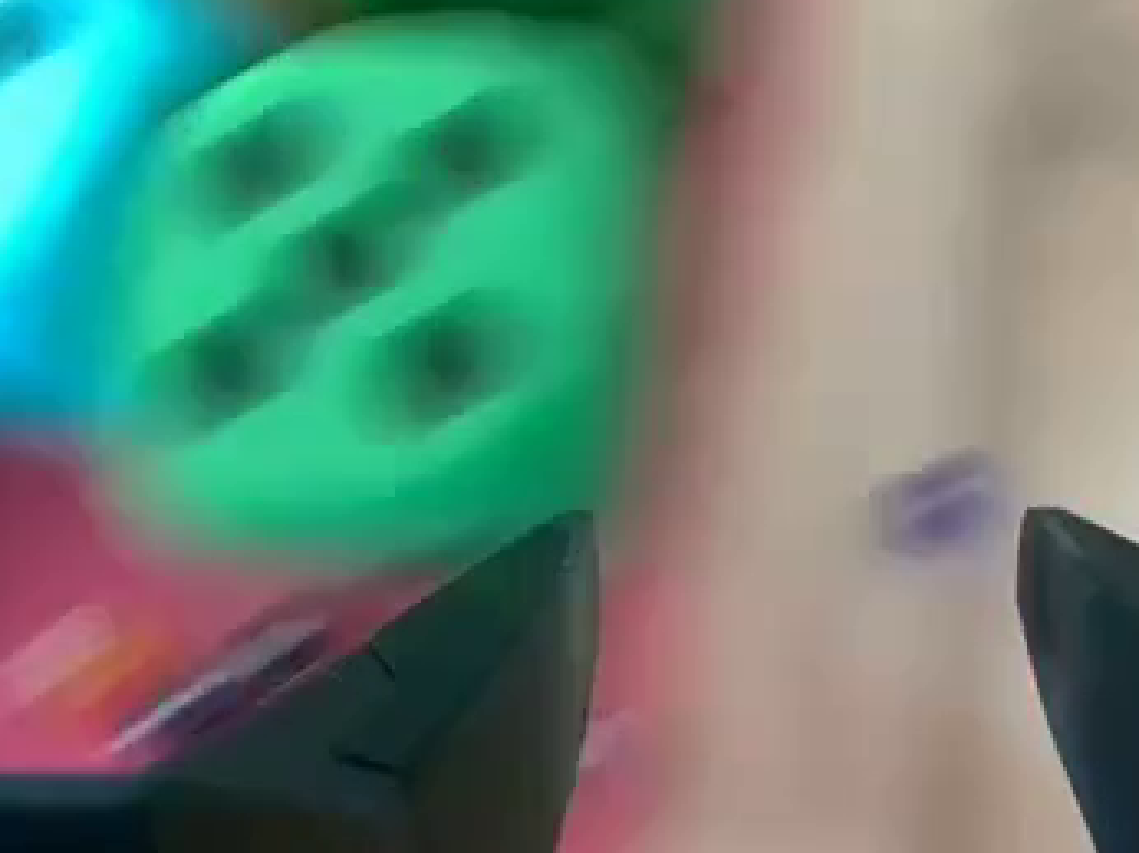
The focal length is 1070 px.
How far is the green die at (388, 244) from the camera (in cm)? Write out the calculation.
Real size ≈ 8.4 cm
Edge pixels: (354, 569), (412, 22)
Size in the image = √((412 − 354)² + (569 − 22)²) = 550 px
Distance from the camera = focal length × real size / size in the image = 1070 × 8.4 / 550 = 16.3 cm
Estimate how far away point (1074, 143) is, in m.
0.232
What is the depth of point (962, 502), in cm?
21.2
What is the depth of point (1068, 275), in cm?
22.3
